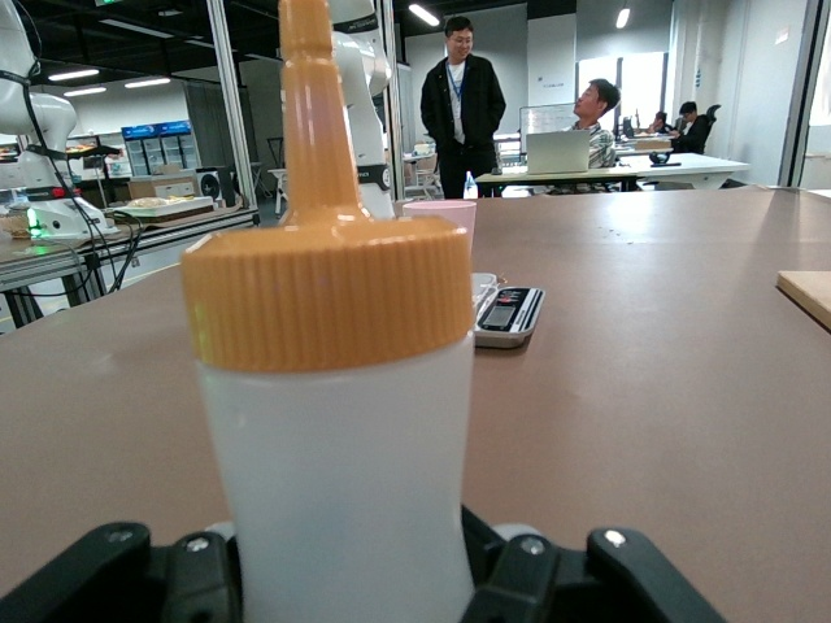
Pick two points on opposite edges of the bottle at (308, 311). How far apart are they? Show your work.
Actual size ≈ 5.4 cm
Edge pixels: (187, 311), (471, 311)
Apparent size = 471 - 187 = 284 px
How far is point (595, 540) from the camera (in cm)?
10.1
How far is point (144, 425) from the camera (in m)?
0.368
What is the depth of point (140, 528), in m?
0.100
